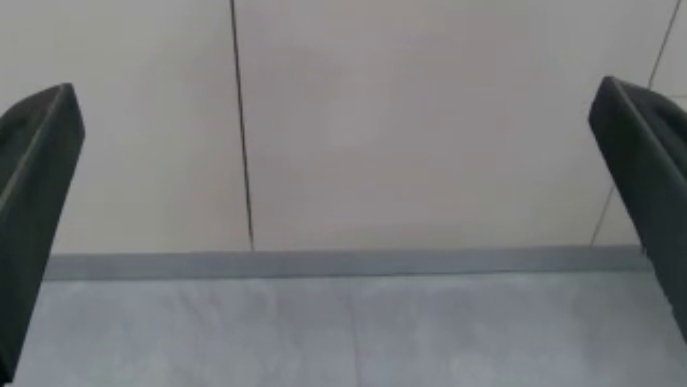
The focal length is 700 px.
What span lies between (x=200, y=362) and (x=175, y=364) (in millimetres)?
30

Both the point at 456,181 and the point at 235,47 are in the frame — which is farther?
the point at 456,181

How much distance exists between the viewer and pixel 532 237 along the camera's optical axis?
808 mm

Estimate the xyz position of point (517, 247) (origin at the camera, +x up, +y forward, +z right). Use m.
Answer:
(-0.060, 0.820, 0.195)

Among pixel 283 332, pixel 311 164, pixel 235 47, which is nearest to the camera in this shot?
pixel 235 47

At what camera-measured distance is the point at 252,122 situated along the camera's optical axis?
0.662 metres

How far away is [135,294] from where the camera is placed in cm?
87.8

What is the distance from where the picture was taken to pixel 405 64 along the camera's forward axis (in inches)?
24.66

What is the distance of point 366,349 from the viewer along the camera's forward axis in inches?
33.28

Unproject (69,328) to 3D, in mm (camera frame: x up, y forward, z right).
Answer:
(-166, 845, -341)

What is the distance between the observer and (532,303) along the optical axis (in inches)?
35.13

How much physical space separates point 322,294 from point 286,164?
24.7cm

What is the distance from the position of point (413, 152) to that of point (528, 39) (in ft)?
0.520

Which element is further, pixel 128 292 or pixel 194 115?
pixel 128 292

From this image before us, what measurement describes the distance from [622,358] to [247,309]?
0.446m

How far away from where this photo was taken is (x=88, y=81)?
61.5 centimetres

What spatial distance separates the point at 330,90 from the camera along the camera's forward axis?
0.642 metres

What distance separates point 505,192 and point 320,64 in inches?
10.28

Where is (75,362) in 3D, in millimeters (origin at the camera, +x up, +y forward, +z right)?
(-200, 819, -321)

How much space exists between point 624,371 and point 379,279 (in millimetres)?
299

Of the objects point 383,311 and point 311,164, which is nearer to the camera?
point 311,164

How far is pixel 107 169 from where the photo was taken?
69.2 centimetres

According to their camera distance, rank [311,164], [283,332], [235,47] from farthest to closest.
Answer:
[283,332] → [311,164] → [235,47]
